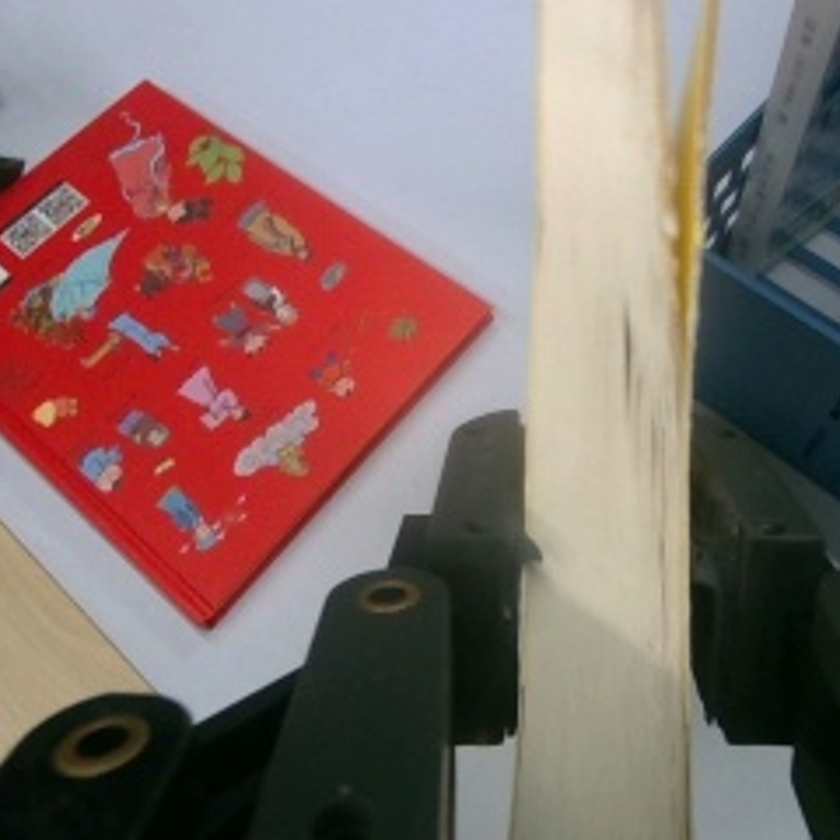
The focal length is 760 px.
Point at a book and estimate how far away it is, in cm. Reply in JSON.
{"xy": [187, 330], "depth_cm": 34.0}
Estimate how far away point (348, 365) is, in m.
0.33
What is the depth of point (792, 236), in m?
0.33
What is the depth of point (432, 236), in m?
0.36
